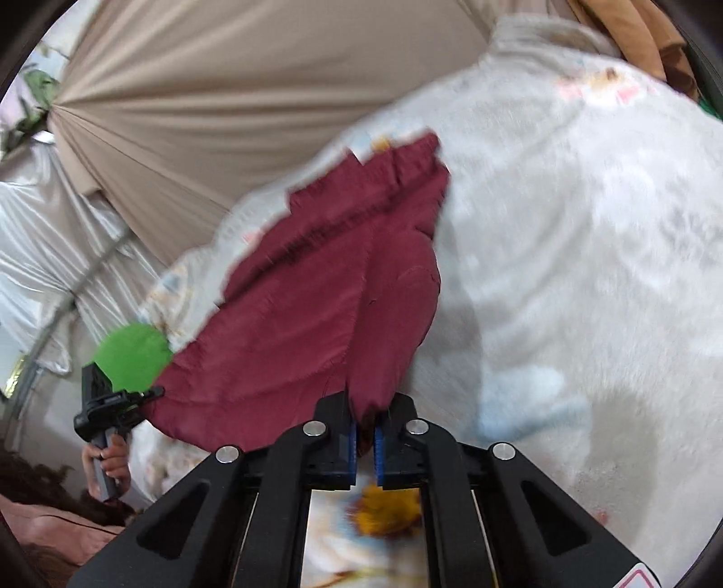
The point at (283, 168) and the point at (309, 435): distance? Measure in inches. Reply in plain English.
Roughly 33.0 inches in a straight line.
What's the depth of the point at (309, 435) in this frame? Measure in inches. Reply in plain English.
I'd say 3.0 inches.
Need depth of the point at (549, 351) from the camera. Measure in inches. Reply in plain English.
5.3 inches from the camera.
